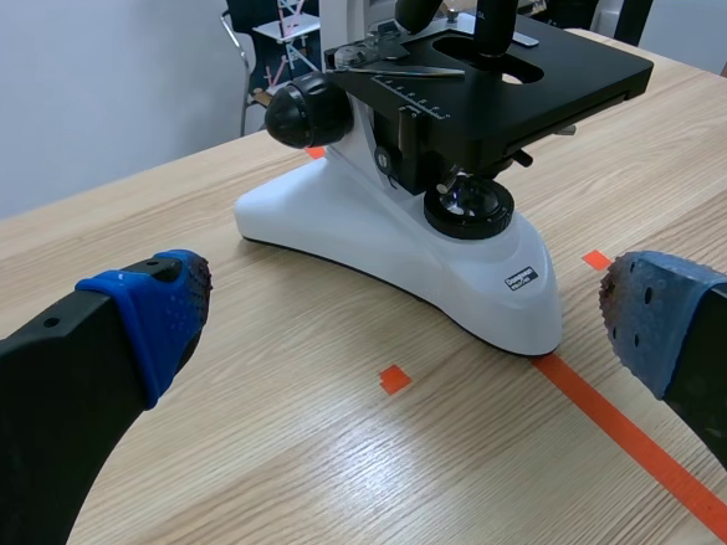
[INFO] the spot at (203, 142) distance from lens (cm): 149.3
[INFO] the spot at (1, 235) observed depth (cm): 49.8
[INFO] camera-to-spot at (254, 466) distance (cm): 30.9
